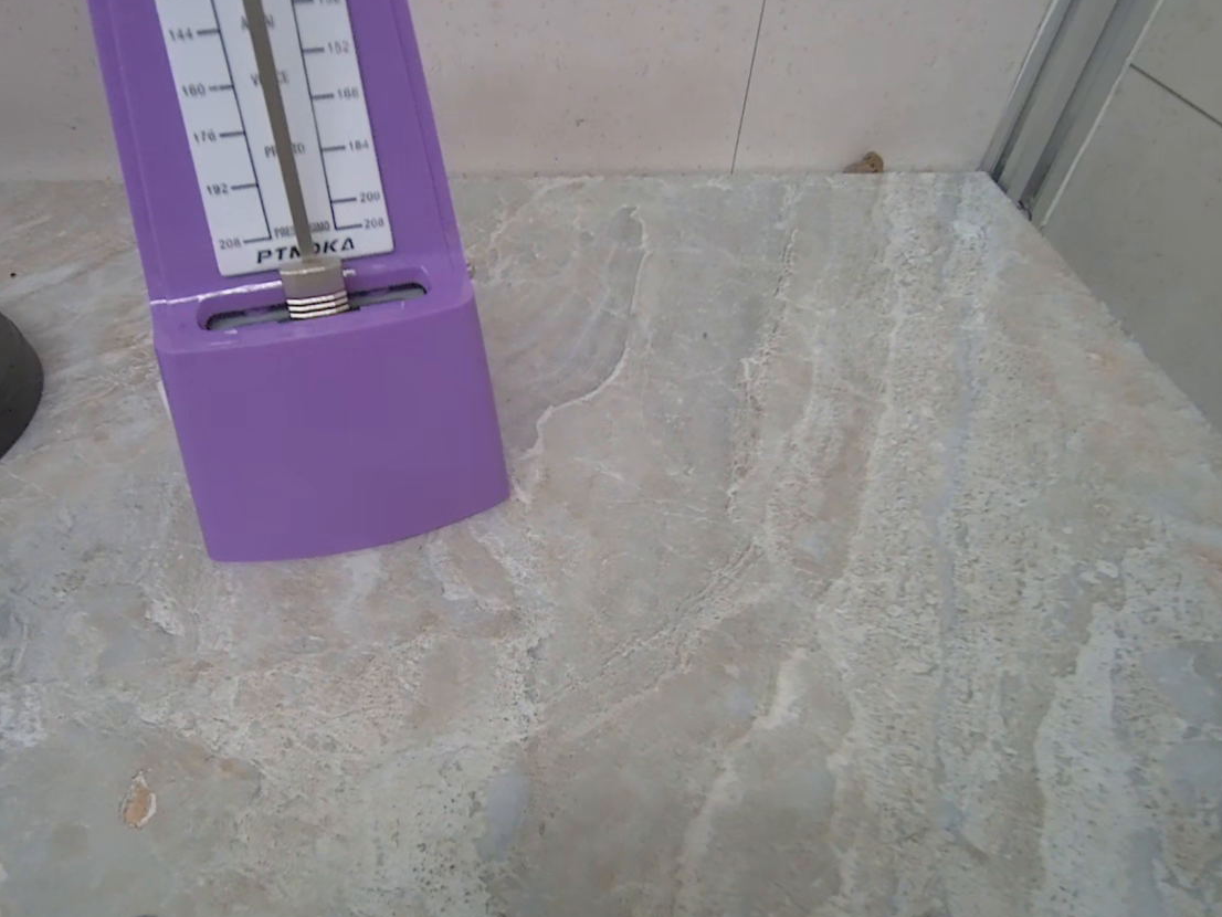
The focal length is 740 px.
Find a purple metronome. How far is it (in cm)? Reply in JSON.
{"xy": [317, 344], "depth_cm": 19.2}
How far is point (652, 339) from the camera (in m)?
0.299
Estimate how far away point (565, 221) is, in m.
0.357
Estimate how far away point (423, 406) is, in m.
0.212
